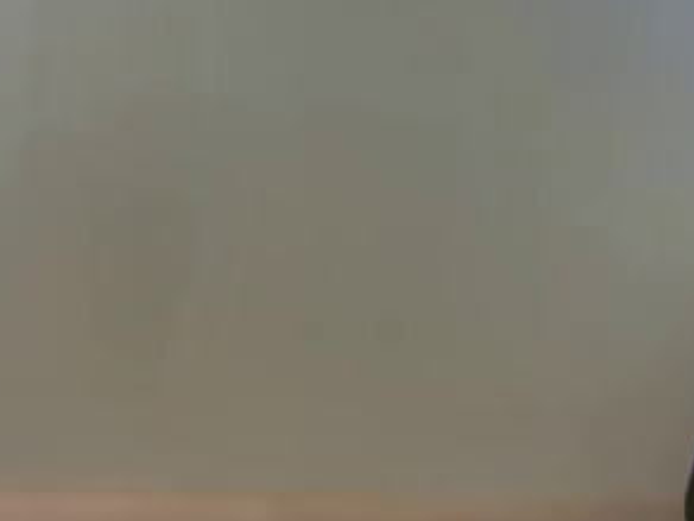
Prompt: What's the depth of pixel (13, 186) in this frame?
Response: 636 millimetres

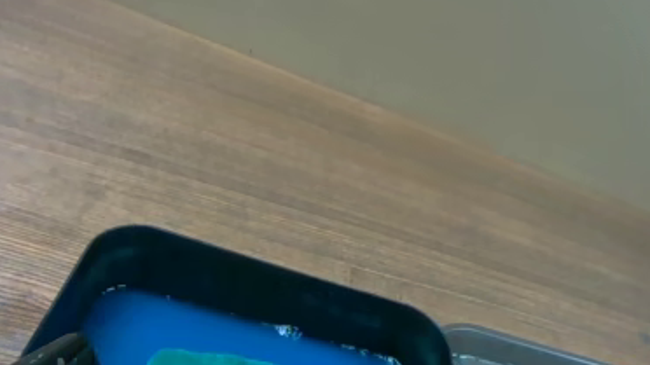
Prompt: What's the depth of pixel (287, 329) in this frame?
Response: 314 millimetres

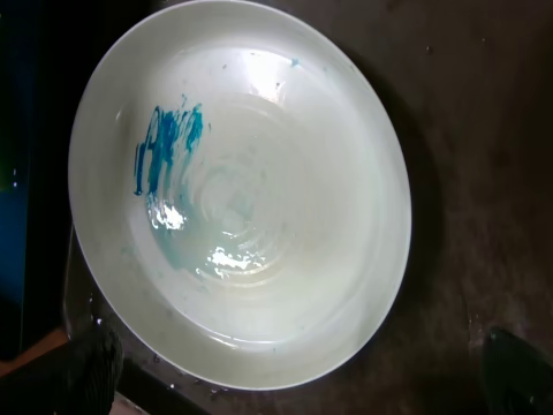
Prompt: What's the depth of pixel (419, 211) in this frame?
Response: 159 millimetres

